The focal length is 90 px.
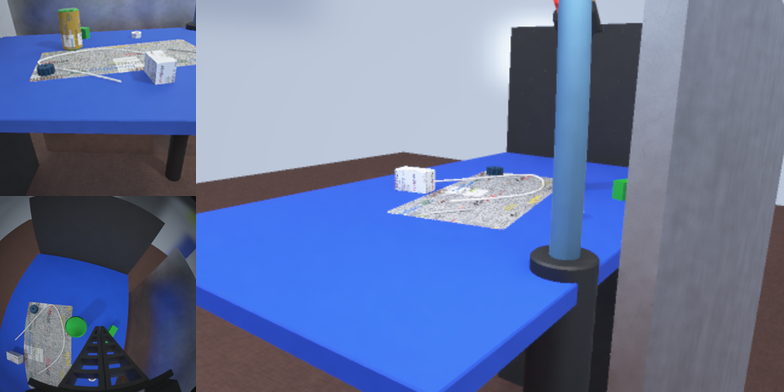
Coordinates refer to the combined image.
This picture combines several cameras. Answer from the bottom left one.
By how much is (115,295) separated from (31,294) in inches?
17.48

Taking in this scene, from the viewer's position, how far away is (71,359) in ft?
0.894

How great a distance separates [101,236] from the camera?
0.365 metres

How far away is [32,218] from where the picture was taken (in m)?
0.242

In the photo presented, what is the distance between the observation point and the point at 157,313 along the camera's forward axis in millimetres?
372

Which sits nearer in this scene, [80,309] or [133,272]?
[80,309]

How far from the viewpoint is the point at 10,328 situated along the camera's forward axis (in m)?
0.238

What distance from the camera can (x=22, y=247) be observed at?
1.503 metres

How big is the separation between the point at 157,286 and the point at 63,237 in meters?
0.596

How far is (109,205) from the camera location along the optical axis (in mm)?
218

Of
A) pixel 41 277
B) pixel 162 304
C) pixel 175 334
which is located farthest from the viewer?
pixel 41 277

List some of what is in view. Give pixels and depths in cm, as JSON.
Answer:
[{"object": "gear", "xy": [33, 309], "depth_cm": 30.3}, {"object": "block", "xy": [112, 330], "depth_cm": 33.3}, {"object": "box", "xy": [17, 354], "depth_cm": 18.8}, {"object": "can", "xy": [75, 326], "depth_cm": 23.1}]

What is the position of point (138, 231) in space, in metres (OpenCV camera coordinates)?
(0.193, -0.290, 0.299)

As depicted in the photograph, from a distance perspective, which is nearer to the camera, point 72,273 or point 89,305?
point 89,305

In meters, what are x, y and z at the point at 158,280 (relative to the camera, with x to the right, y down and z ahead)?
(0.352, -0.075, 0.416)

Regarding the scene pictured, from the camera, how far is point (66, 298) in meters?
0.383

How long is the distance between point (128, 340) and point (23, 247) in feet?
9.803

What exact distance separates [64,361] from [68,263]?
51.9 cm
